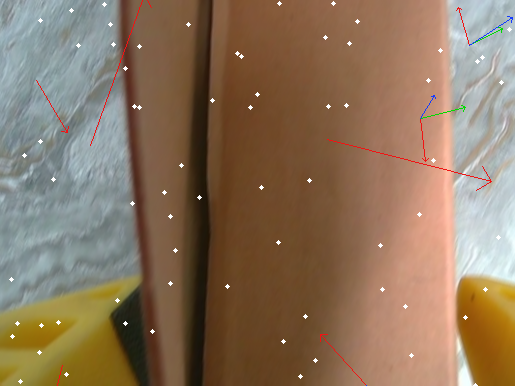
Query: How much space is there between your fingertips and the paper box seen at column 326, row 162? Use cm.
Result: 4.3
